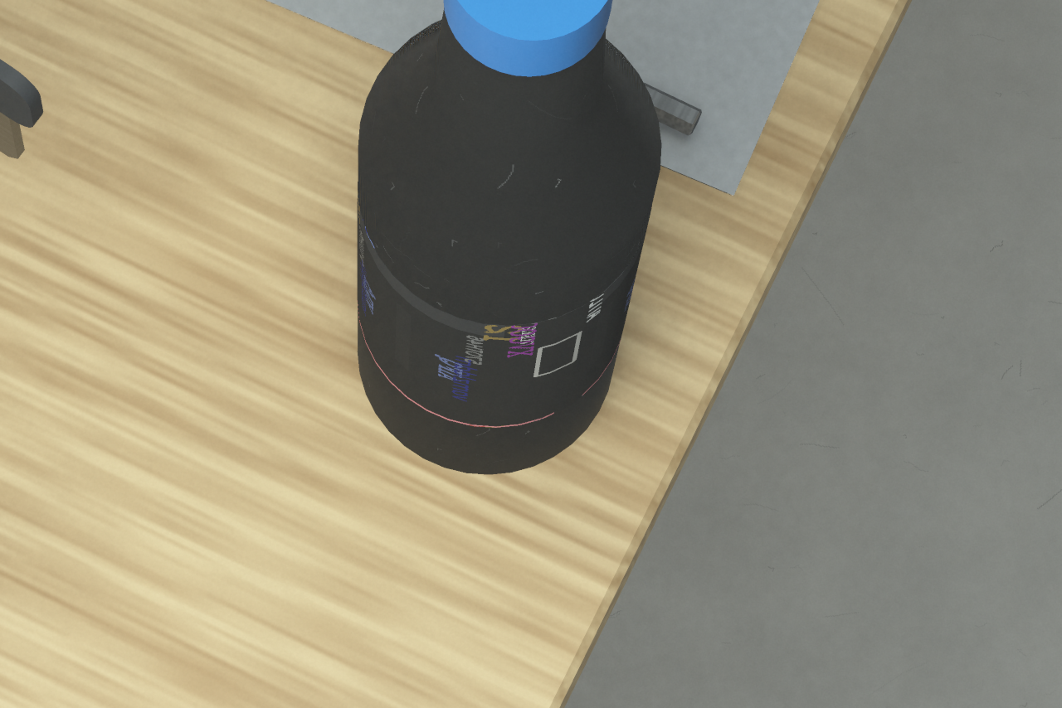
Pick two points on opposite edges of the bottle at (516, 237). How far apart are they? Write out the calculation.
Physical size ~ 6.0 cm
Edge pixels: (358, 236), (644, 238)
Size in the image = sqrt((644 - 358)**2 + (238 - 236)**2) = 286 px
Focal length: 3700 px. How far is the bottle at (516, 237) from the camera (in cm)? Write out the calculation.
Depth = focal length * physical size / size in the image = 3700 * 6.0 / 286 = 77.6 cm
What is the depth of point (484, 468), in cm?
84.8
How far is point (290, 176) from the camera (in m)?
0.87
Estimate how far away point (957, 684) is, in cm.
162.7
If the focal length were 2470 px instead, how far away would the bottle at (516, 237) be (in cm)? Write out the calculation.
Depth = focal length * physical size / size in the image = 2470 * 6.0 / 286 = 51.8 cm
